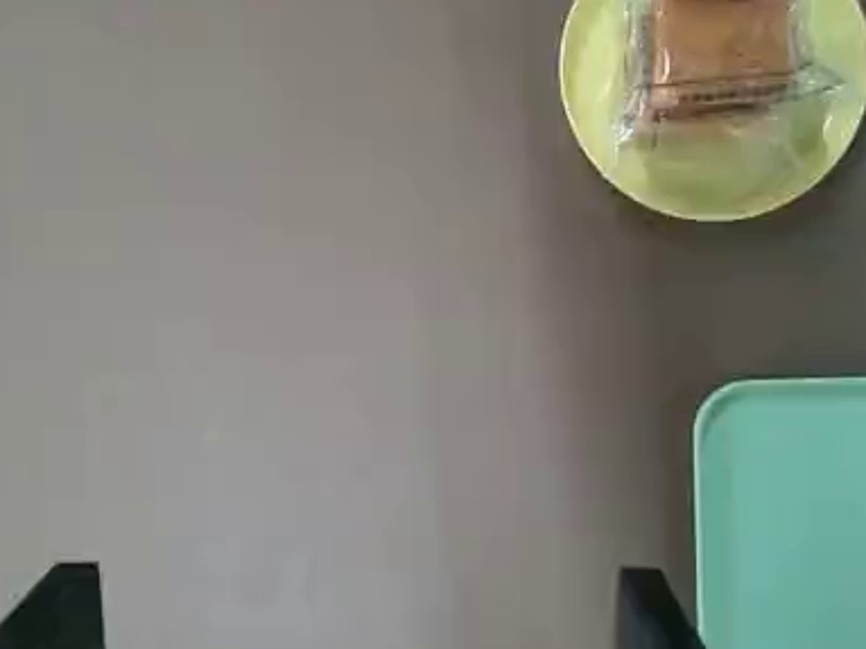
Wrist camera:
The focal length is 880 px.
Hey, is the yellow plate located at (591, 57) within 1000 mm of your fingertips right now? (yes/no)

yes

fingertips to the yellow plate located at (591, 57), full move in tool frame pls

113 mm to the right, 147 mm up and 409 mm forward

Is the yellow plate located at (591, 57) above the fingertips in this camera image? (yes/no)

yes

